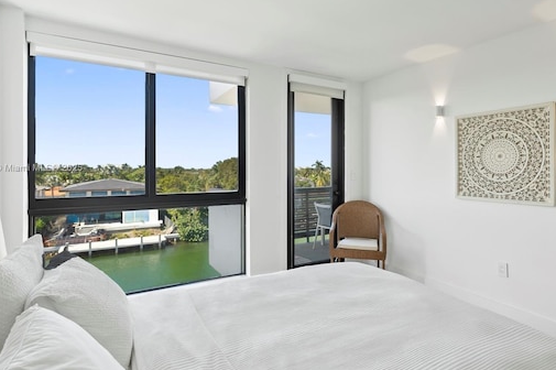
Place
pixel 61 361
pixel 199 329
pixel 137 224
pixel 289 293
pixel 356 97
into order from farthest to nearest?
pixel 356 97 → pixel 137 224 → pixel 289 293 → pixel 199 329 → pixel 61 361

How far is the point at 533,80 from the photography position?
103 inches

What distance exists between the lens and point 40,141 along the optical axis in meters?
2.89

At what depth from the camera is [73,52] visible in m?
2.82

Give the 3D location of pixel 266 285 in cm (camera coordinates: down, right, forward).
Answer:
(60, -6, 205)

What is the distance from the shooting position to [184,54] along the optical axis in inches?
128

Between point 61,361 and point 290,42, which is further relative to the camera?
point 290,42

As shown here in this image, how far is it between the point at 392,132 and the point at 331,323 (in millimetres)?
2980

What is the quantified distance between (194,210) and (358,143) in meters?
2.28

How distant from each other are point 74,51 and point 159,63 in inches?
26.2

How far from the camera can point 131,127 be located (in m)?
3.21

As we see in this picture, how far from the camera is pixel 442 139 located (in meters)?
3.41

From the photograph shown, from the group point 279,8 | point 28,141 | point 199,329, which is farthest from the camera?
point 28,141

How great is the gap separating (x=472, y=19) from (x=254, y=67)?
6.96 feet

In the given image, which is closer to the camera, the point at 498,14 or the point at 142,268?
the point at 498,14

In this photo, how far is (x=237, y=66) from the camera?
3542 millimetres

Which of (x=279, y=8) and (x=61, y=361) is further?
(x=279, y=8)

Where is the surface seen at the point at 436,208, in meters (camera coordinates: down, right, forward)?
(0.25, 1.68, 3.48)

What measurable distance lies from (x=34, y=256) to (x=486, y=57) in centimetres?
361

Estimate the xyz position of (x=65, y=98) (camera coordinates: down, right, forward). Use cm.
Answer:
(-76, -184, 297)

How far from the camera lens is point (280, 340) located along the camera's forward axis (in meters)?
1.39

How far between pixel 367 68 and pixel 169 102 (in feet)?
7.38

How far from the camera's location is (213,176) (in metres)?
3.63
